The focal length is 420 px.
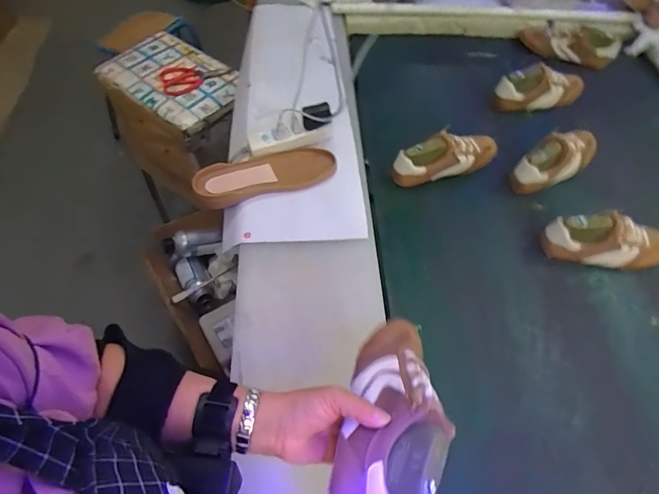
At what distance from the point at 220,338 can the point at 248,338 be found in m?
0.398

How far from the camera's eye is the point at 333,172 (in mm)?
831

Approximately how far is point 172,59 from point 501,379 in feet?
3.745

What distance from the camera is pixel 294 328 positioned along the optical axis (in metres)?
0.824

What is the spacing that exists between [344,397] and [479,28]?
1.173 meters

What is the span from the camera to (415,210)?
88.0 cm

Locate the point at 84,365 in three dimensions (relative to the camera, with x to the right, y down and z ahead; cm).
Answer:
(-20.0, 9.6, 34.2)

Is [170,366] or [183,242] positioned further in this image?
[183,242]

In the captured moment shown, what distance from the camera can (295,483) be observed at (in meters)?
0.573

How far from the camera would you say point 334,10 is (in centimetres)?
115.8

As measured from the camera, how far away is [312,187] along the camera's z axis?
2.684 feet

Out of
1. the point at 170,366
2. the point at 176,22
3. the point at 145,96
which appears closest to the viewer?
the point at 170,366

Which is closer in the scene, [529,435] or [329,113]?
[529,435]

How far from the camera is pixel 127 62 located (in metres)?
1.192

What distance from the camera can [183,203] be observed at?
198.5cm

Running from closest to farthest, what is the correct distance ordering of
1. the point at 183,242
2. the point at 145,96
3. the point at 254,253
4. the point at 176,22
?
the point at 254,253 → the point at 145,96 → the point at 183,242 → the point at 176,22

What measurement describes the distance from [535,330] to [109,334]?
0.667m

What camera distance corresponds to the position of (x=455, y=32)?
119.1cm

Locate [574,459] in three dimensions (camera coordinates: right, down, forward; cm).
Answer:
(36.2, 31.4, 62.2)

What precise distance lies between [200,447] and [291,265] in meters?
0.427

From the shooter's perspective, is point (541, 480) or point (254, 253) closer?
point (541, 480)

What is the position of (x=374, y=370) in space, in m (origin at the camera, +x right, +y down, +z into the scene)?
(0.047, 0.128, 0.437)

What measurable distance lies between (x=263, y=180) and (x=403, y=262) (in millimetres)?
311
